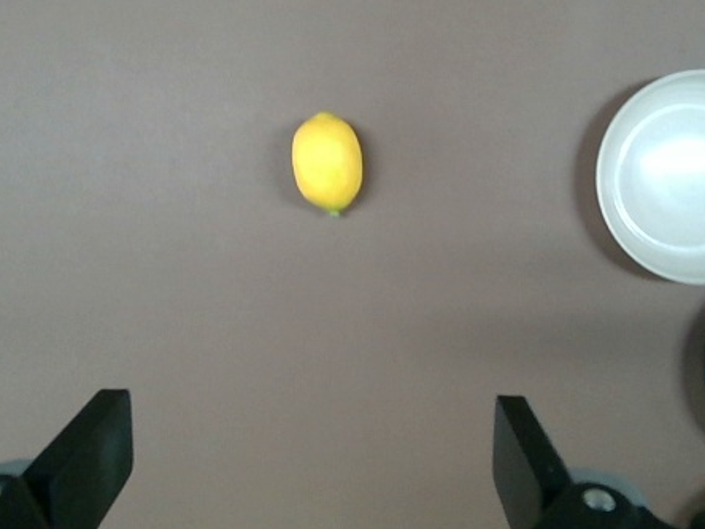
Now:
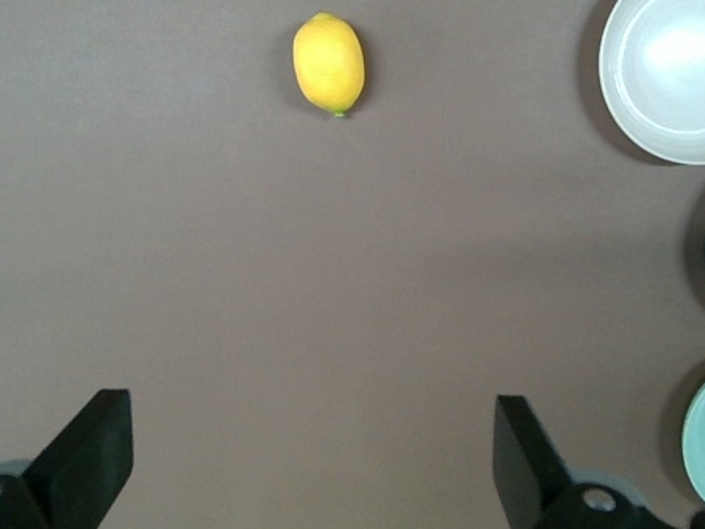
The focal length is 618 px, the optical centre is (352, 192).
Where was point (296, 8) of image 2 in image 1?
[298, 106]
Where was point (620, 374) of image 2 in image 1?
hidden
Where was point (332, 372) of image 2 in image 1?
[311, 482]
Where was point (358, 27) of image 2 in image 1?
[358, 128]
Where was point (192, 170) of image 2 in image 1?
[182, 260]
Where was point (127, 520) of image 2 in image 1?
out of view
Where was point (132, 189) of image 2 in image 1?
[119, 276]
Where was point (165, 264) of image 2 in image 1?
[146, 356]
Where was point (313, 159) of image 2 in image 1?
[306, 256]
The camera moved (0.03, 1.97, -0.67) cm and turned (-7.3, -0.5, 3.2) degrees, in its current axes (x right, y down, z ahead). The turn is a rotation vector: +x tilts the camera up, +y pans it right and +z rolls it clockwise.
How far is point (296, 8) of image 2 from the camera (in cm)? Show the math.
Same point in image 1: (298, 106)
Lens distortion: small
With the camera's turn undone = (298, 106) rotated by (7.3, 0.5, -3.2) degrees = (295, 27)
Parallax in y = 27 - 8 = 19 px
Pixels from centre = 27 - 192 = -165 px
Depth = (focal length × move down - pixels from centre × move ahead) / parallax = (618 × 1.97 - (-165) × (-0.67)) / 19 = (1217.46 - 110.55) / 19 = 1106.91 / 19 = 58.3 cm
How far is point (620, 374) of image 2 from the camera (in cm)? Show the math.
Same point in image 1: hidden, so can't triangulate
Depth by eye ≈ 63.0 cm
